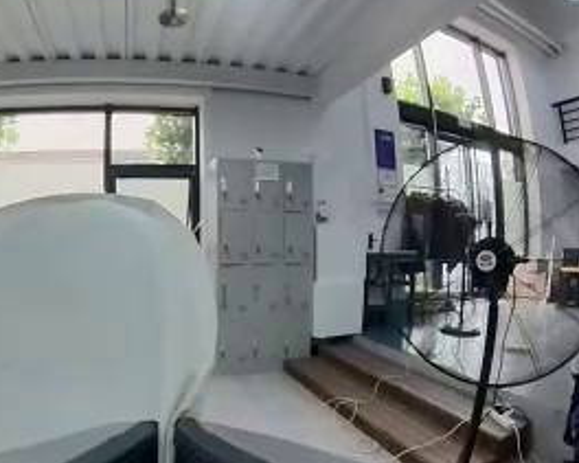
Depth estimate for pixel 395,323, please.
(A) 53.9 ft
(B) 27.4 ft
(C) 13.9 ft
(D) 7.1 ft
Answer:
C
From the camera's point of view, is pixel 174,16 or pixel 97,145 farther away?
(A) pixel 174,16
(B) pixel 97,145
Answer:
B
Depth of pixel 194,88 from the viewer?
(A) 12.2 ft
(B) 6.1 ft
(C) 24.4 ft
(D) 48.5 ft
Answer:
A
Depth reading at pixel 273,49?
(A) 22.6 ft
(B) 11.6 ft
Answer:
B
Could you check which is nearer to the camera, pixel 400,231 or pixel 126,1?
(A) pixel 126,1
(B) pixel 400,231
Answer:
A
